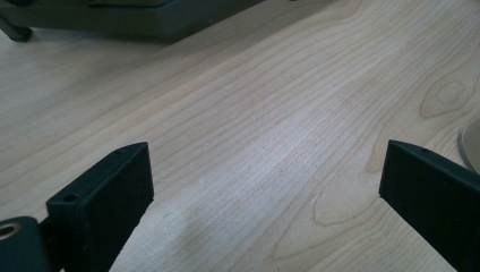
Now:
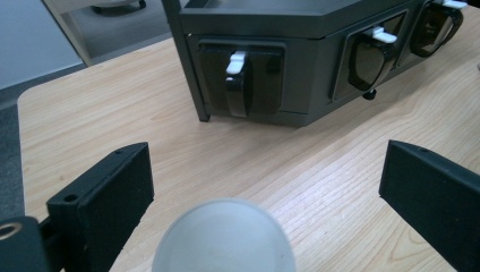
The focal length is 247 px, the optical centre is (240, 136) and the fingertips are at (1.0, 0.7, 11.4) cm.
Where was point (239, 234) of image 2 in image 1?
out of view
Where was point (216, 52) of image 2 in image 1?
out of view
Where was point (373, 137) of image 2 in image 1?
[285, 53]
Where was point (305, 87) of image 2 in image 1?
out of view
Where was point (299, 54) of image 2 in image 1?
out of view
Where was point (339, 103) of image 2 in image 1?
[233, 3]
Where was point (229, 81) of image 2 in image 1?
out of view
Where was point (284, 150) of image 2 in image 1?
[136, 79]
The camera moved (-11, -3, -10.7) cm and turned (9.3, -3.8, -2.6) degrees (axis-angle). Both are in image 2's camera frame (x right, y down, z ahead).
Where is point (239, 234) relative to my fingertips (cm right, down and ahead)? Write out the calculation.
Same point in image 1: out of view, so can't triangulate
Depth ≈ 11.8 cm
Right of the camera = (x - centre x) · depth / focal length = (239 - 240) · 11.8 / 247 = 0.0 cm
Down from the camera = (y - centre y) · depth / focal length = (234 - 136) · 11.8 / 247 = 4.7 cm
Offset = (right, down, depth) - fingertips = (0.0, 4.7, 11.8) - (1.0, 0.7, 11.4) = (-1.0, 4.0, 0.4) cm
Is that point where the fingertips would close? no
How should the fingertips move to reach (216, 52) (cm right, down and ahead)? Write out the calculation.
Same point in image 1: out of view, so can't triangulate
Depth ≈ 22.2 cm
Right of the camera = (x - centre x) · depth / focal length = (216 - 240) · 22.2 / 247 = -2.2 cm
Down from the camera = (y - centre y) · depth / focal length = (52 - 136) · 22.2 / 247 = -7.5 cm
Offset = (right, down, depth) - fingertips = (-2.2, -7.5, 22.2) - (1.0, 0.7, 11.4) = (-3.2, -8.2, 10.8) cm
Is that point where the fingertips would close? no
